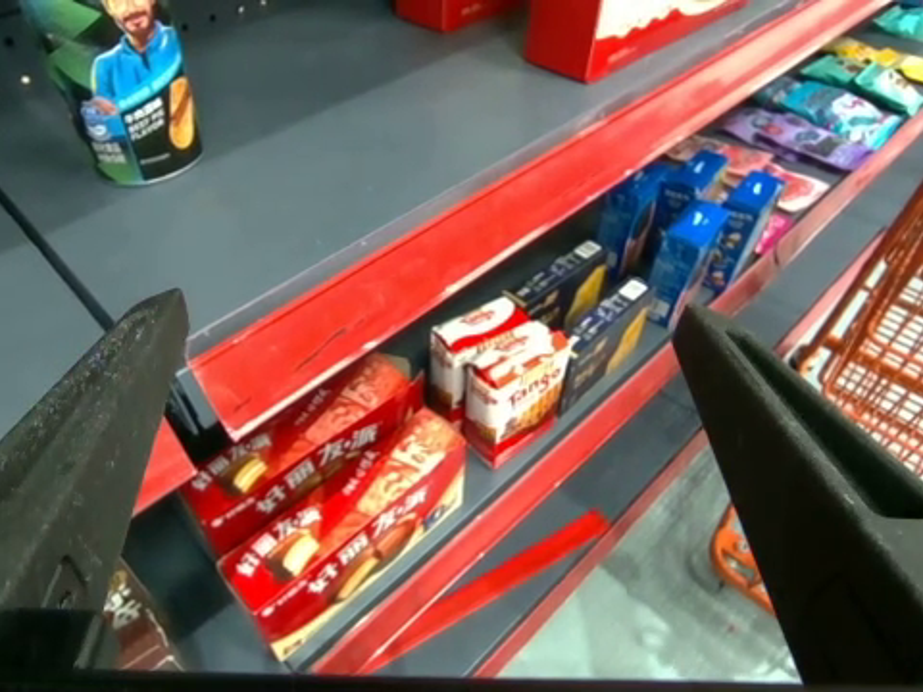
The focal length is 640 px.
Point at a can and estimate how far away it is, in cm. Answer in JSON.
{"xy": [108, 39], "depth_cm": 29.0}
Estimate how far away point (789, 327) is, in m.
1.16
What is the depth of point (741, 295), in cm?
82.9
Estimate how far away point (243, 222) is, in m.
0.32
